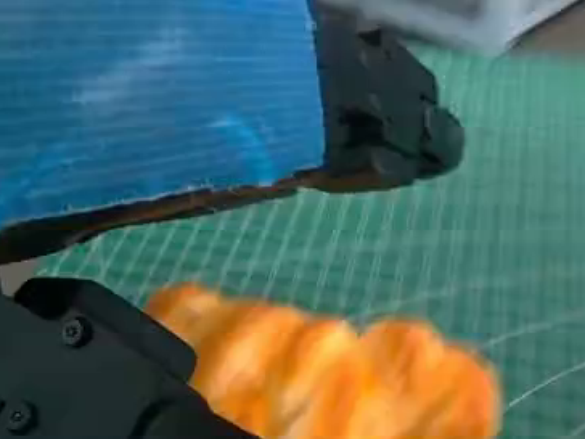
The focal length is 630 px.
Operator: how far the surface at <275, 275> from the surface at <257, 269>
Give it in meters.
Robot: 0.008 metres
Operator: Estimate the camera's range to the surface at <457, 378>. Give it in meters.
Robot: 0.161 metres
Operator: distance the surface at <142, 291> and the surface at <529, 105>
Give it in meters.
Robot: 0.201 metres
Operator: Compute the depth of the surface at <532, 225> in camera coordinates. Give it in meters.
Robot: 0.252 metres
Operator: Compare the surface at <275, 275> with the surface at <529, 105>: which one is closer to the camera?
Robot: the surface at <275, 275>
Operator: please estimate depth for the surface at <142, 291>
Give it in meters.
Robot: 0.247 metres
